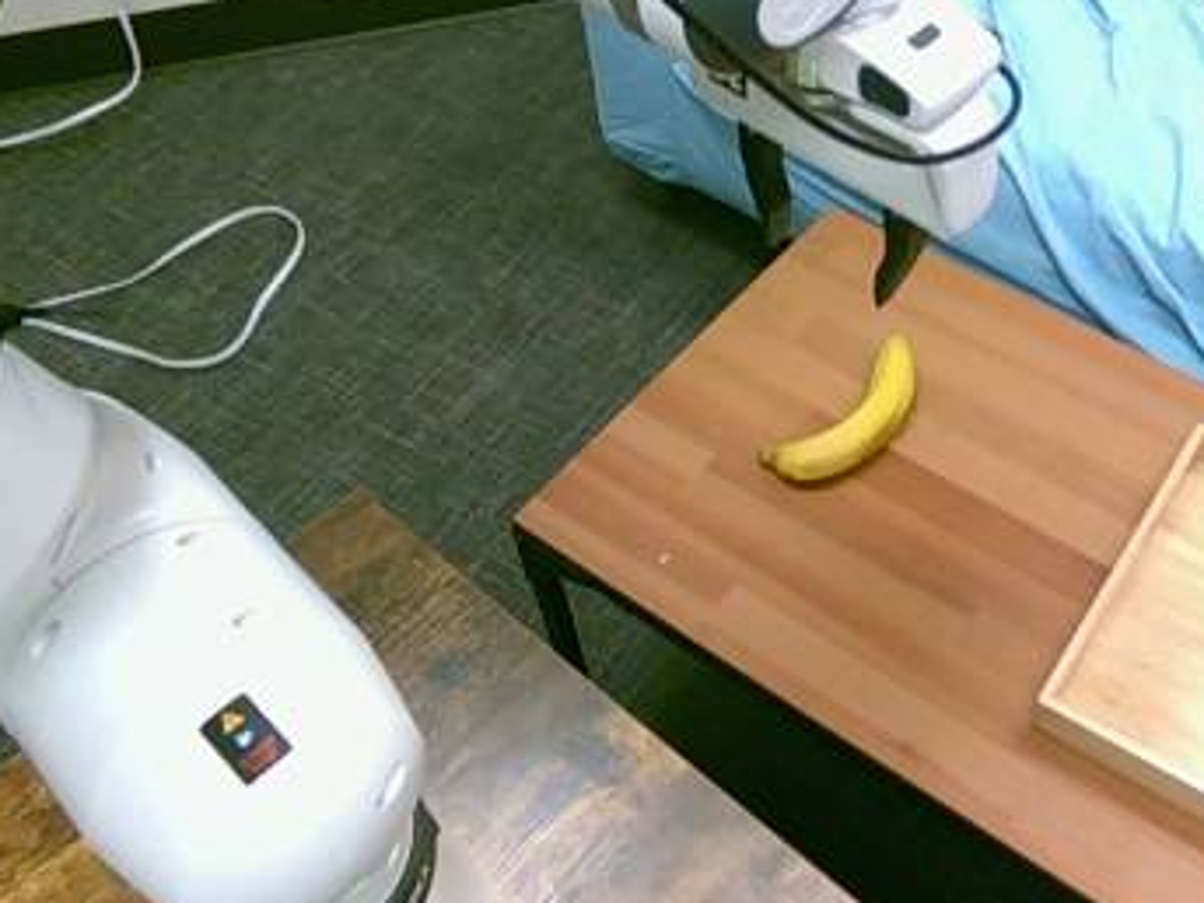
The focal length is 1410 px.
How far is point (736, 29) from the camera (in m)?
0.61
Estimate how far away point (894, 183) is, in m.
0.78
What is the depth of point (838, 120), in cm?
78.1
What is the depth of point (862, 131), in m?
0.77
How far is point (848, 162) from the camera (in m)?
0.80
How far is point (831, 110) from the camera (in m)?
0.78
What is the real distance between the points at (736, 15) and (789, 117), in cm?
20.6
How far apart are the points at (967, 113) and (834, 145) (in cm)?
9.5
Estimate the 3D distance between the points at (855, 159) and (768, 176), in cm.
9.8
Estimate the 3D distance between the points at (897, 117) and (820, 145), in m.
0.09
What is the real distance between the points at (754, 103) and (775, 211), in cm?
8.9
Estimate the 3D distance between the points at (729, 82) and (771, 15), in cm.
22.2
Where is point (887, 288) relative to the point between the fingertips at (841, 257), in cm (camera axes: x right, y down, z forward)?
2.7, 2.1, -3.6
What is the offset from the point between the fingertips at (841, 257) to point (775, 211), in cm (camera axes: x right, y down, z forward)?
-4.2, -2.9, -0.1
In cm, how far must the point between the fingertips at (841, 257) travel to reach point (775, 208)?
5.2
